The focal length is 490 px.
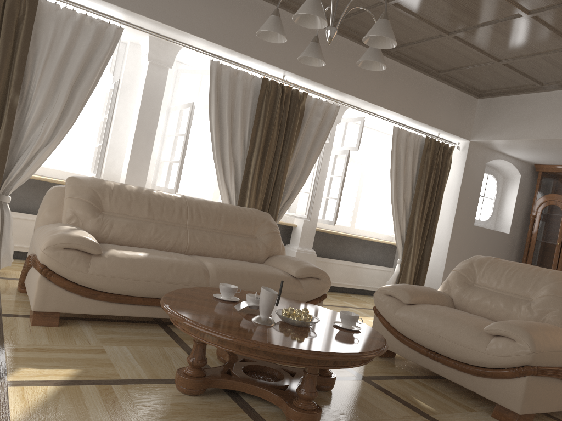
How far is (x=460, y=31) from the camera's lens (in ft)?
14.8

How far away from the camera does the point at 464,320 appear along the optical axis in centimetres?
314

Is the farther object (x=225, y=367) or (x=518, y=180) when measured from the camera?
(x=518, y=180)

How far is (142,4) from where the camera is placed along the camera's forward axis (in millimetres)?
4057

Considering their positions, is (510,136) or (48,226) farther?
(510,136)

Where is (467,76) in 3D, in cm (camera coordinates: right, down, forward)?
(219, -157, 569)

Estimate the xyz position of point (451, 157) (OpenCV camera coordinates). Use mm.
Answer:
(2219, -690, 6337)

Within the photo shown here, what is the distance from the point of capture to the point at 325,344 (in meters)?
2.12

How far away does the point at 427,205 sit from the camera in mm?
6229

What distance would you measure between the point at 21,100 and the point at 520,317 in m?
4.05

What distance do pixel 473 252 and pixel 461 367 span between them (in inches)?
153

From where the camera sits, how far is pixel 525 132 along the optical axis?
18.6 feet

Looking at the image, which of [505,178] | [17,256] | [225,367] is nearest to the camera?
[225,367]

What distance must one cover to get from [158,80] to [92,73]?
0.77 metres

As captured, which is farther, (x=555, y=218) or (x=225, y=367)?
(x=555, y=218)

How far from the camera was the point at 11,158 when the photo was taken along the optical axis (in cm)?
390

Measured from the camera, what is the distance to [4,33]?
3665 mm

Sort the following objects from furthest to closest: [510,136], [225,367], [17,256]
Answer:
[510,136] → [17,256] → [225,367]

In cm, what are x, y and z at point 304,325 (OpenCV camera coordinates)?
(11, 56, 234)

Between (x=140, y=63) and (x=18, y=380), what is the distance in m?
3.67

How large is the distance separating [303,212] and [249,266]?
7.47ft

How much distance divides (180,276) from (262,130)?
2093 mm

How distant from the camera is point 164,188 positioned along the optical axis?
4961 mm
